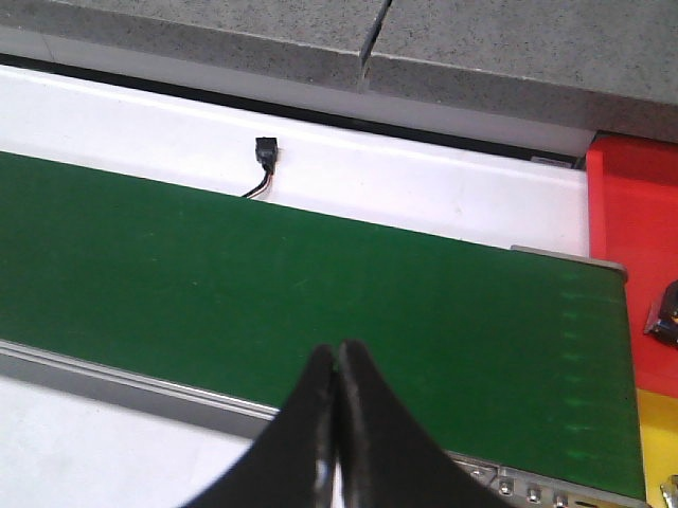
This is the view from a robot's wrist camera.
the green conveyor belt lateral side: left
tool tip to the green conveyor belt along axis (centimetres): 21.3
